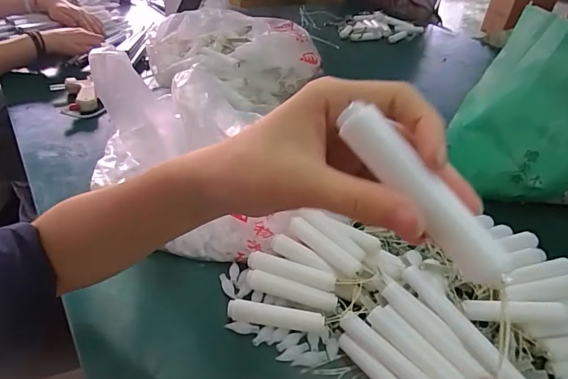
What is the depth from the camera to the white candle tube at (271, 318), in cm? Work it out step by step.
Edge pixels: (227, 309), (327, 327)
Real span across the view ≈ 9.5 cm
Span in pixels = √((327 - 227)² + (327 - 309)²) = 102 px
Focal length ≈ 430 px
Depth = focal length × real span / span in pixels = 430 × 9.5 / 102 = 40.0 cm
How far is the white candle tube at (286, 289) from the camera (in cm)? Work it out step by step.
Edge pixels: (246, 276), (337, 305)
Real span across the view ≈ 9.5 cm
Span in pixels = √((337 - 246)² + (305 - 276)²) = 96 px
Depth = focal length × real span / span in pixels = 430 × 9.5 / 96 = 42.6 cm
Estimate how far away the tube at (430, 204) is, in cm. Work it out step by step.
Edge pixels: (346, 107), (503, 285)
Real span across the view ≈ 9.8 cm
Span in pixels = √((503 - 346)² + (285 - 107)²) = 237 px
Depth = focal length × real span / span in pixels = 430 × 9.8 / 237 = 17.8 cm
